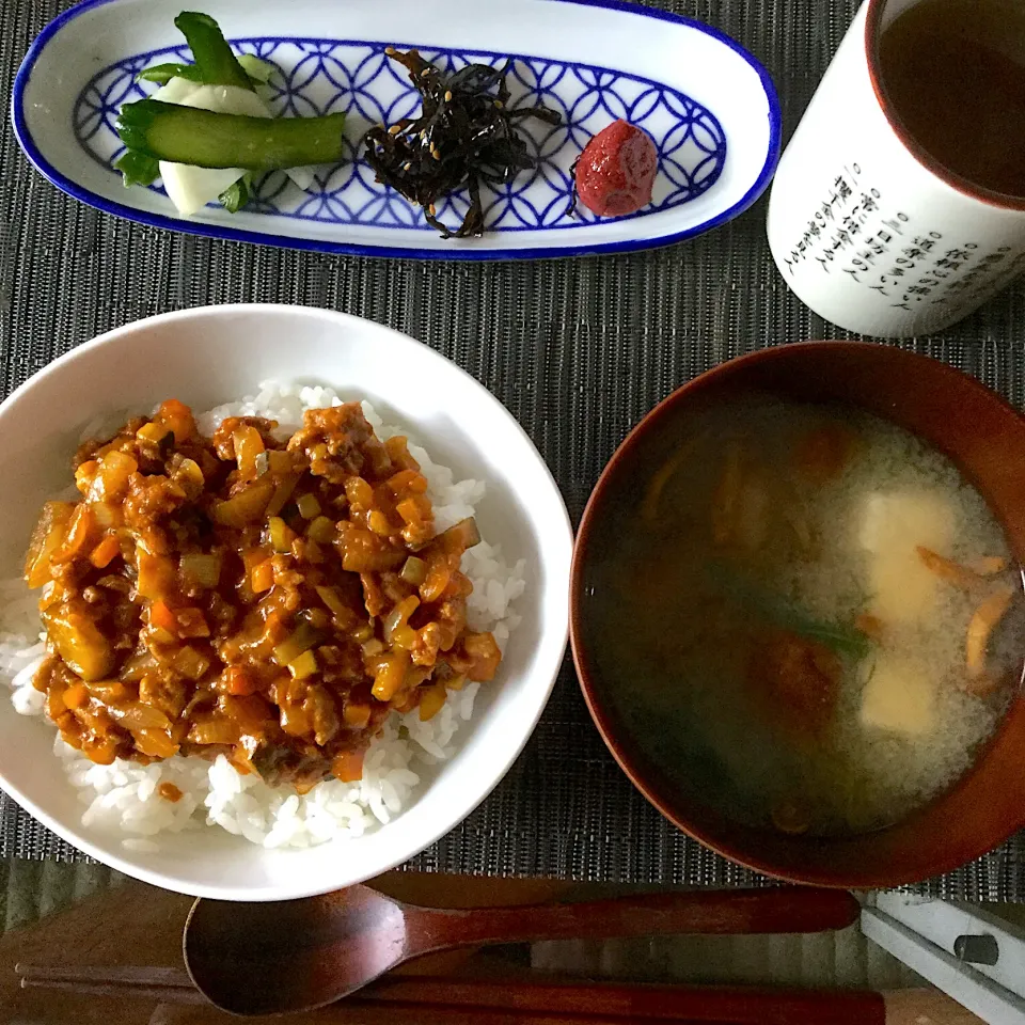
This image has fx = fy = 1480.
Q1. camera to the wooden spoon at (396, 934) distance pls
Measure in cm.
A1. 39.5

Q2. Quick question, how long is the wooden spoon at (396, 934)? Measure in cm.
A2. 18.0

